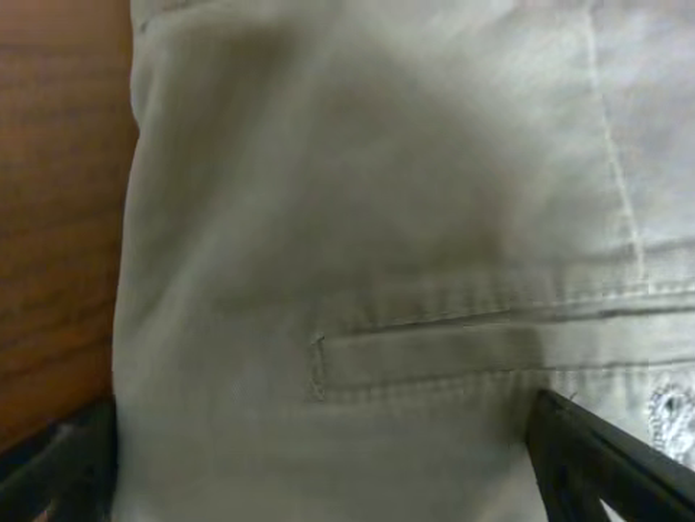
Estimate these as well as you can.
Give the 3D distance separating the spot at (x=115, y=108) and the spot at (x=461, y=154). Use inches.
3.0 in
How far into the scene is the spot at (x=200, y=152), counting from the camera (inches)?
3.8 in
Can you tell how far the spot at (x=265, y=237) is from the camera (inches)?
3.8 in
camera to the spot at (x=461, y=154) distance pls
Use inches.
4.3 in
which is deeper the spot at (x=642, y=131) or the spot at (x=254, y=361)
the spot at (x=642, y=131)
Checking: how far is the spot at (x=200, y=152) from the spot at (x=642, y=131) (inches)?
4.3 in
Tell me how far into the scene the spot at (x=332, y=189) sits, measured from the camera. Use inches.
4.0 in
